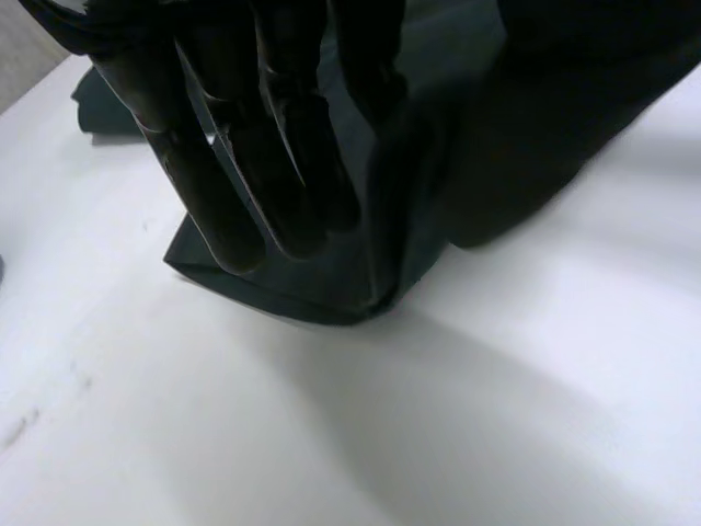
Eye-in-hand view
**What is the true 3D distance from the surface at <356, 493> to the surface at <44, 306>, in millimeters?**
282 mm.

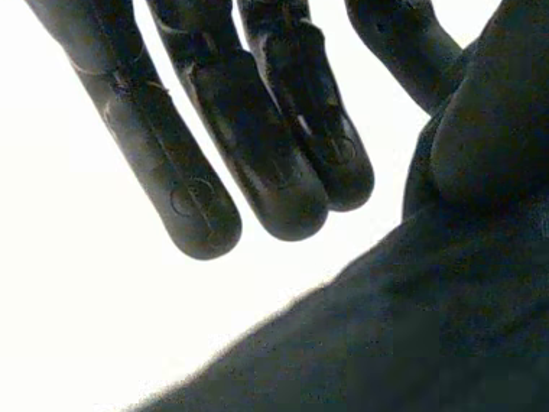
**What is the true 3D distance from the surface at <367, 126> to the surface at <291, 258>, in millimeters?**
208 mm.

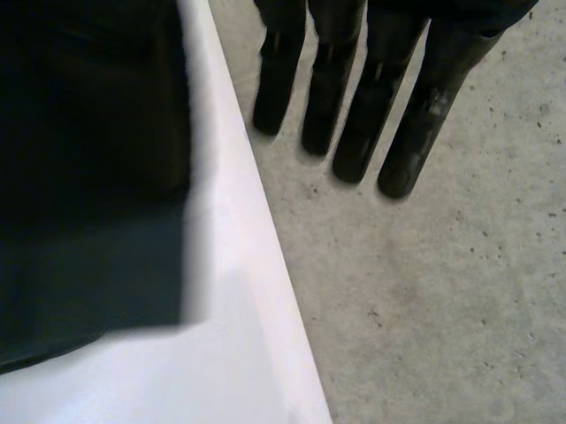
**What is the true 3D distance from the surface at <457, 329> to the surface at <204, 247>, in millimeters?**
387 mm.

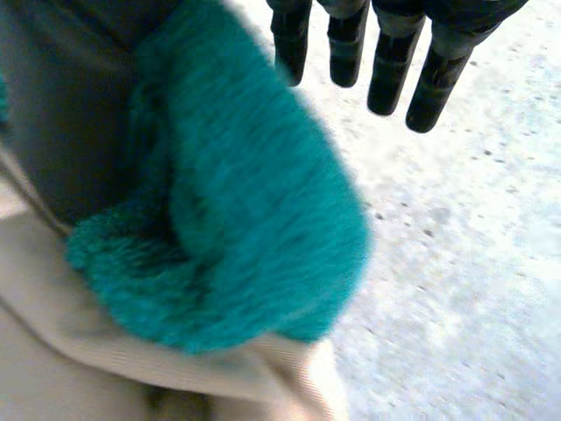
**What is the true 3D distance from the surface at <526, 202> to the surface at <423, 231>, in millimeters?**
148 mm.

